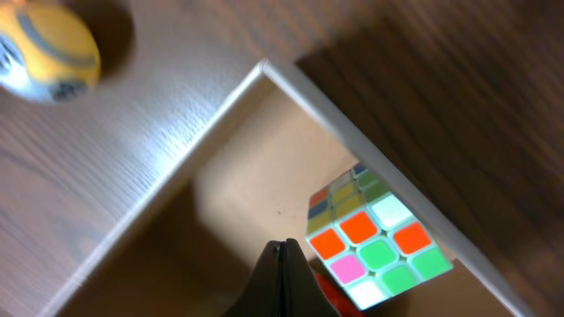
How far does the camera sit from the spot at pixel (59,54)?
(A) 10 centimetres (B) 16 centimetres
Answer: B
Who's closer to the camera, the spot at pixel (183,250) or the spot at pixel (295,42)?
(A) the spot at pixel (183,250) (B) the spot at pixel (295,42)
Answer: B
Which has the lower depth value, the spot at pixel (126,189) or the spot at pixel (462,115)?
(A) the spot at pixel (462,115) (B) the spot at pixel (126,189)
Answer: A
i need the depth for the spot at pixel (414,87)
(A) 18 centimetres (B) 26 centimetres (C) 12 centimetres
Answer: A
